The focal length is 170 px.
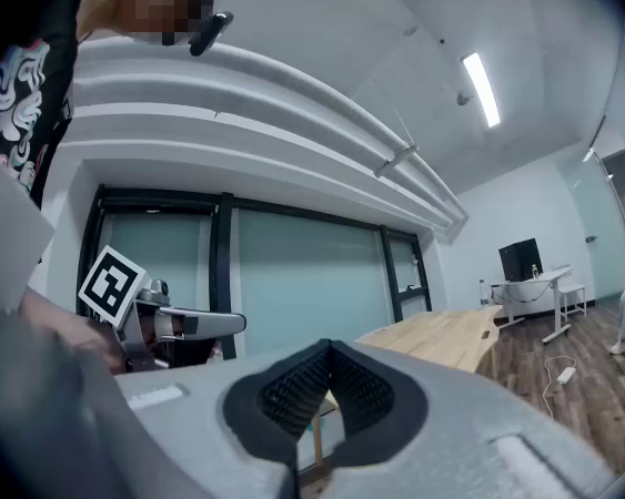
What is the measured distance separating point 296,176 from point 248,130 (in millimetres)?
436

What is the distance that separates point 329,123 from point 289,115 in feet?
0.888

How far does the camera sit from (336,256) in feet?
5.230

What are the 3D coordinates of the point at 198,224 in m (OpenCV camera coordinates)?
(-0.796, -0.178, 1.057)

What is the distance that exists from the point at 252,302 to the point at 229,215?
611 mm

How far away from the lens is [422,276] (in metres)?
2.315

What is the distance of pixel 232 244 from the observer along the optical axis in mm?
1156

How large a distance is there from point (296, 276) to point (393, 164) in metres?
1.215

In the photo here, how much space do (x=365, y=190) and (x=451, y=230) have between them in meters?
2.588

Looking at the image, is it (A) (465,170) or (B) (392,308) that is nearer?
(B) (392,308)

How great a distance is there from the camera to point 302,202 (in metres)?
1.362

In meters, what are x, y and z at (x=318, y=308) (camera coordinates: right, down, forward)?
(0.042, 0.492, 1.337)

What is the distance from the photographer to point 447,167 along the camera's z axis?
2852 millimetres

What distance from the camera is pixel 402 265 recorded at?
2183mm

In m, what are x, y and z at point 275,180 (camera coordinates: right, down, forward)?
(-0.241, -0.451, 1.048)

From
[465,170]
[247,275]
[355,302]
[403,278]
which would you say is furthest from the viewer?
[465,170]

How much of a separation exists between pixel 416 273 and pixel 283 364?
9.392 ft

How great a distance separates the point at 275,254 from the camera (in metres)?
1.298

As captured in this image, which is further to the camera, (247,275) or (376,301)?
(376,301)

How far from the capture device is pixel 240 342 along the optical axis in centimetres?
97.6

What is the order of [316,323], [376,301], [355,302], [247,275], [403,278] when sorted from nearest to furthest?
[247,275] < [316,323] < [355,302] < [376,301] < [403,278]

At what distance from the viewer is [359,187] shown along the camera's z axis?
1582 millimetres
